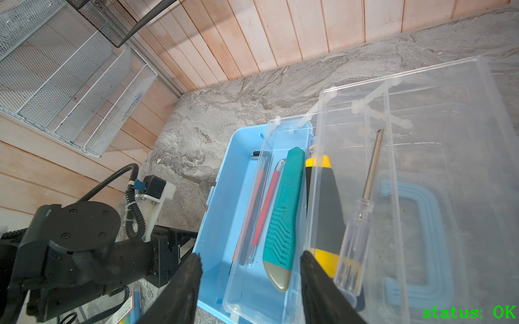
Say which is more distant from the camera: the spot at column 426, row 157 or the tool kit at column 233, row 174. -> tool kit at column 233, row 174
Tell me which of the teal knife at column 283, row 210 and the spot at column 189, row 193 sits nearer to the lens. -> teal knife at column 283, row 210
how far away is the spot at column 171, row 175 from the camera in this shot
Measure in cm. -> 53.2
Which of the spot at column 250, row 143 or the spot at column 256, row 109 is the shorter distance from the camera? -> spot at column 250, row 143
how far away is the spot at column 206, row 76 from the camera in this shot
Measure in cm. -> 69.6
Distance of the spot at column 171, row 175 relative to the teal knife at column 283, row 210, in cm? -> 41.5
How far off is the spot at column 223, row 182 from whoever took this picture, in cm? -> 32.5
